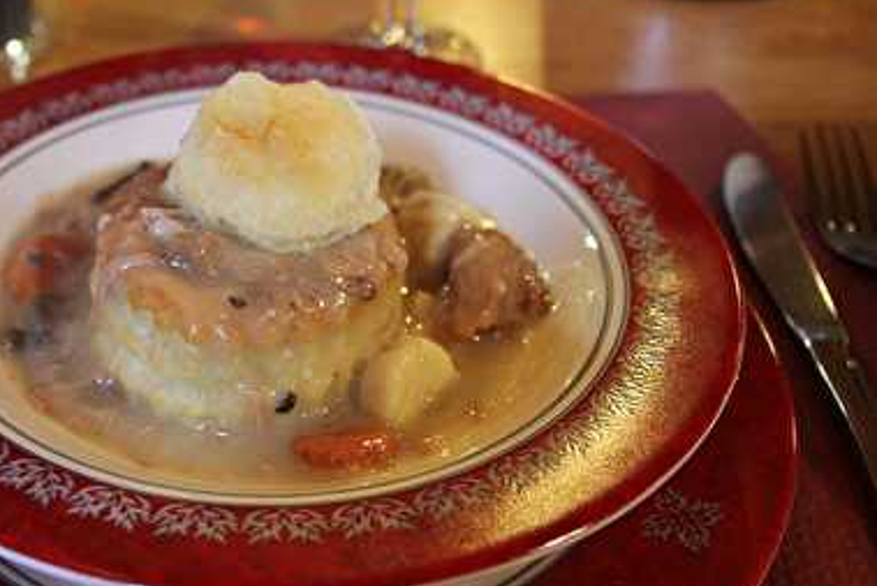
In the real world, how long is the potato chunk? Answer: 1.0 inches
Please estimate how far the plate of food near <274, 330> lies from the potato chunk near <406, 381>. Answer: 1.6 inches
